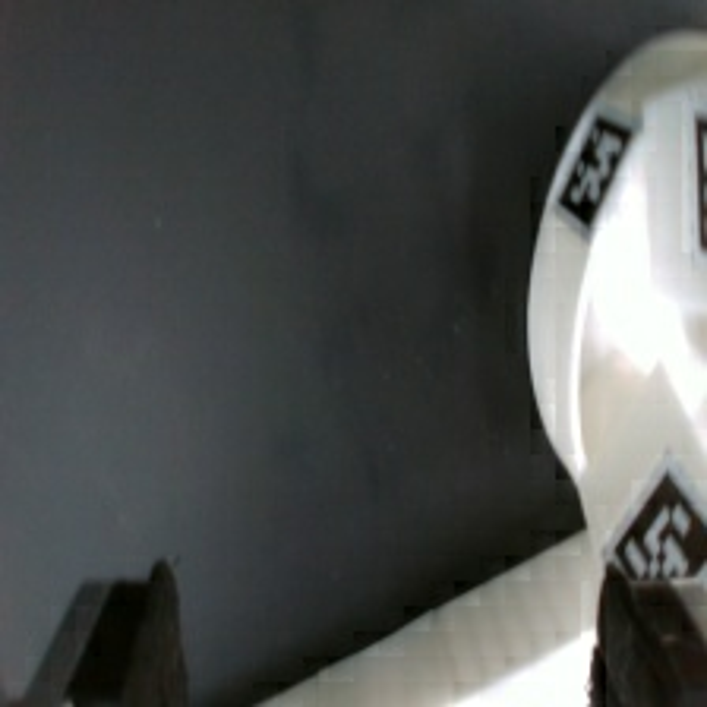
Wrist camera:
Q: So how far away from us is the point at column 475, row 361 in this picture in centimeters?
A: 19.0
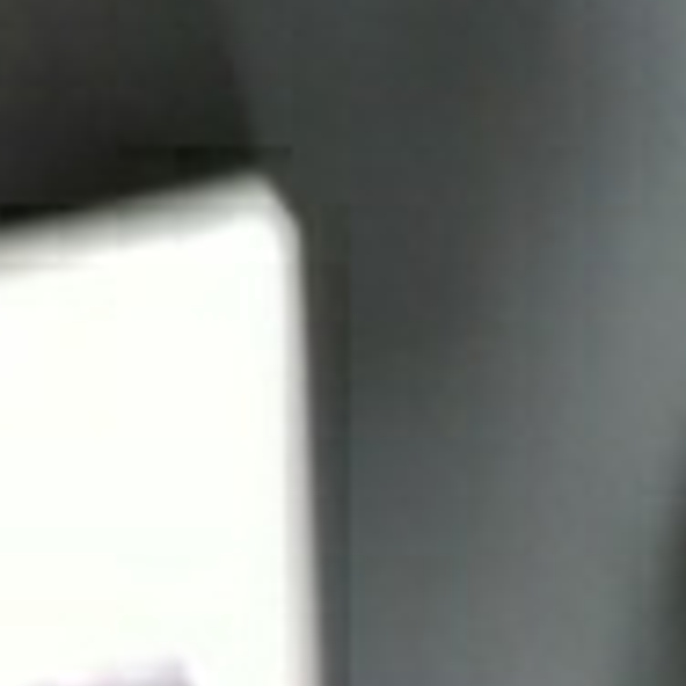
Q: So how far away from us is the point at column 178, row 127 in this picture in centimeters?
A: 11.4
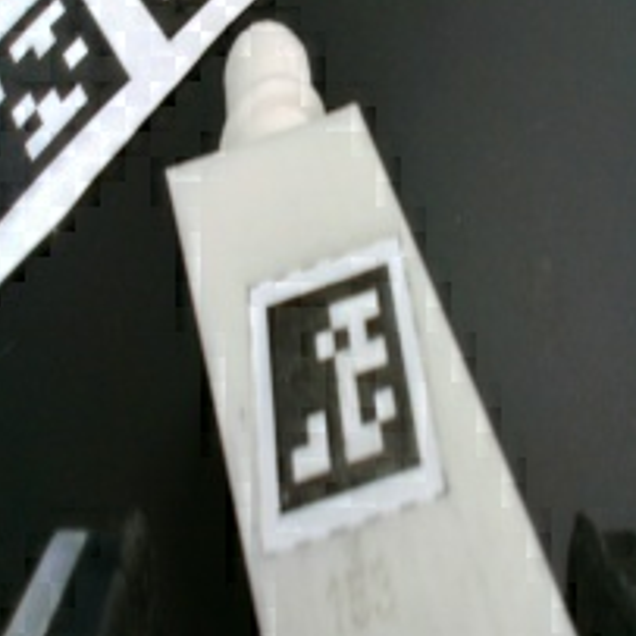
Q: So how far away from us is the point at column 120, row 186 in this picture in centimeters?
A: 13.9
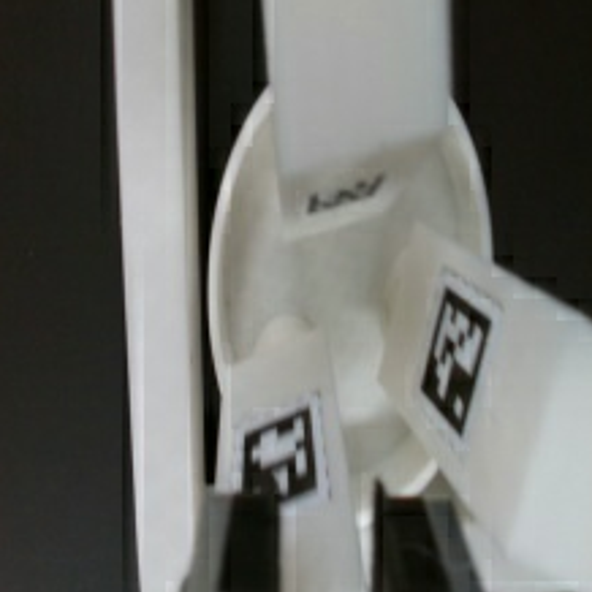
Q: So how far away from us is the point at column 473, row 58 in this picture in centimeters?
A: 16.9
